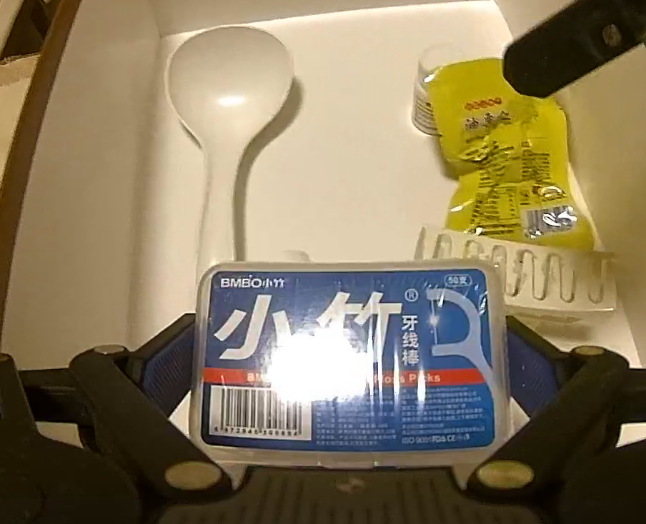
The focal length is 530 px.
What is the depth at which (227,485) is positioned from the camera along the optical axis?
6.4 centimetres

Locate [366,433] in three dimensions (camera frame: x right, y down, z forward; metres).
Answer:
(0.009, 0.039, 0.117)

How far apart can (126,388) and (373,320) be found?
0.061m

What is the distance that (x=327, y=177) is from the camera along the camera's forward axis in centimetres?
28.3

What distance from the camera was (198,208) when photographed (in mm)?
282

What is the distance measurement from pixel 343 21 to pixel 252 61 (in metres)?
0.081

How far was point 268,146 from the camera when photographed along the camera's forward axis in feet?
0.965

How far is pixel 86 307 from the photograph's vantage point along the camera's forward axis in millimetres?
201

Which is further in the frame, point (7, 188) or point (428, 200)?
point (428, 200)

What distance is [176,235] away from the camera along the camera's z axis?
0.906 feet

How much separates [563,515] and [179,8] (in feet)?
1.148

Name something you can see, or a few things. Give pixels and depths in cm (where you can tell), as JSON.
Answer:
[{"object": "small white bottle", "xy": [428, 89], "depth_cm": 25.2}, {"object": "ridged clear tray", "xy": [524, 273]}, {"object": "yellow packet", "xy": [509, 154], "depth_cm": 24.6}, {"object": "box", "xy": [23, 168], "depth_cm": 16.3}, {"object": "blue floss pick case", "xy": [349, 353], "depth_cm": 12.3}, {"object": "white spoon", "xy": [227, 126], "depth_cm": 28.8}]

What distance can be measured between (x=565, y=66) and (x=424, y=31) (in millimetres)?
201

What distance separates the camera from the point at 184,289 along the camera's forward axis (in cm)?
26.4

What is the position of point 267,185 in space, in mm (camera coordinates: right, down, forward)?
(-30, -41, 284)

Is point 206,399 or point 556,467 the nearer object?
point 556,467

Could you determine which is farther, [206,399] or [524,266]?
[524,266]

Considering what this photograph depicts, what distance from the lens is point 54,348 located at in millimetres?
170
